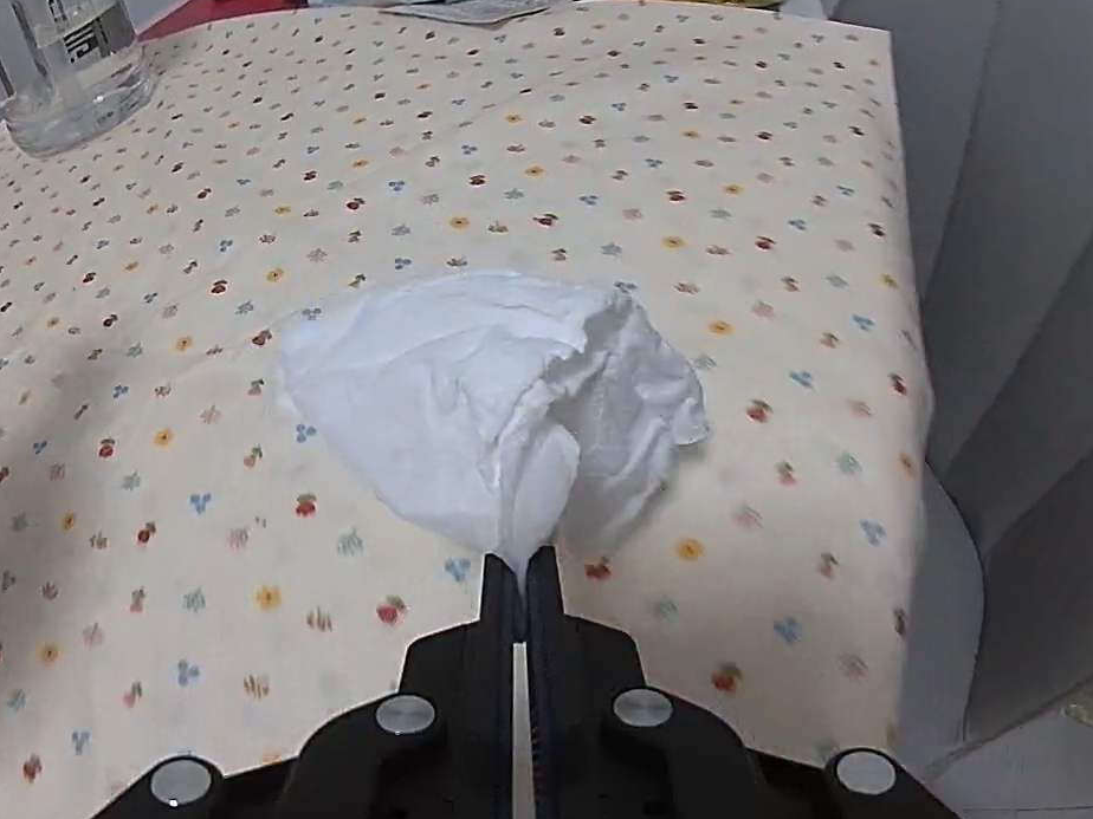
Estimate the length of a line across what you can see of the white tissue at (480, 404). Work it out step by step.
Actual size ≈ 6.6 cm
Edge pixels: (383, 501), (599, 286)
Apparent size = √((599 - 383)² + (501 - 286)²) = 305 px
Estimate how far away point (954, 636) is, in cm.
42.8
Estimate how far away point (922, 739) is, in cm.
38.5
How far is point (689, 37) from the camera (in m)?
0.409
